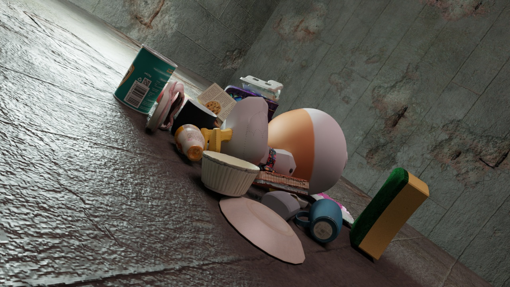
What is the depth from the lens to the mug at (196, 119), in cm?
93.0
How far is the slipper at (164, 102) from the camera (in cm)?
90.3
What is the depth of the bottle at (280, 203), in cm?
84.8
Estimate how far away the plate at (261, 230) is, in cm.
67.7
